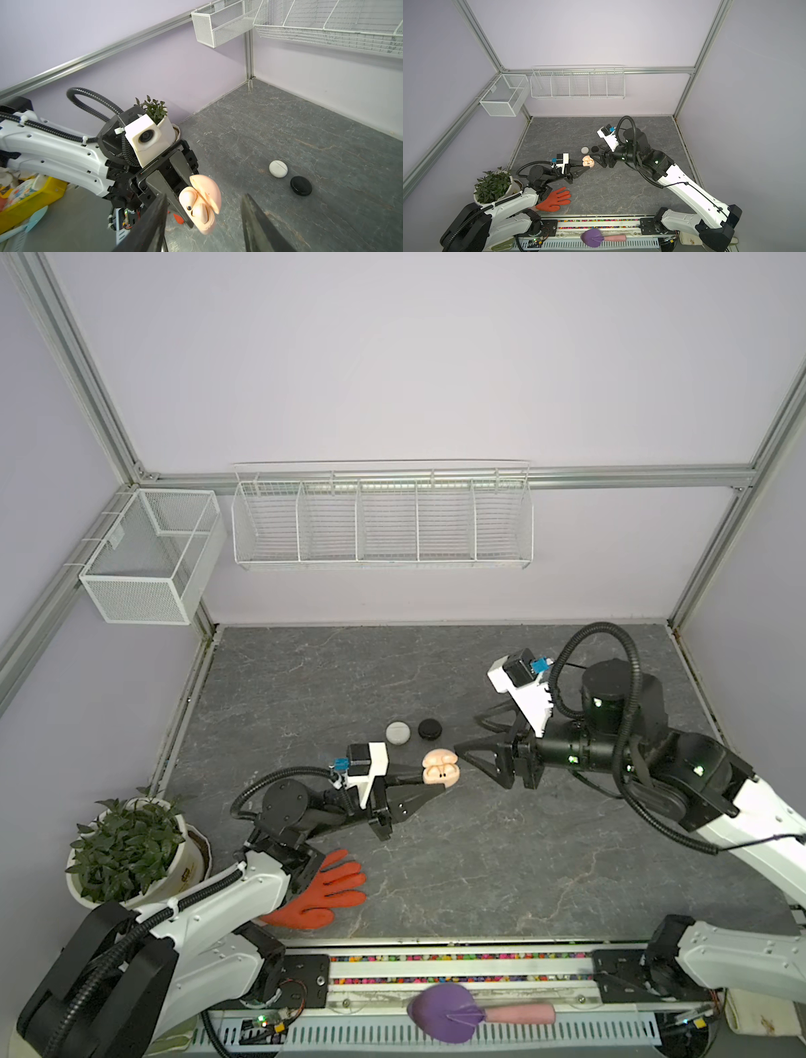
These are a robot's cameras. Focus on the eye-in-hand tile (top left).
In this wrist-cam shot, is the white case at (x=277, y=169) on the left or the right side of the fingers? right
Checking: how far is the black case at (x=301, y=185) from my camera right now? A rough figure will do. 0.38 m
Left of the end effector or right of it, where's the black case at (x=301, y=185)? right
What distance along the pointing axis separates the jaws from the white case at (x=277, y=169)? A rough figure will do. 0.25 m
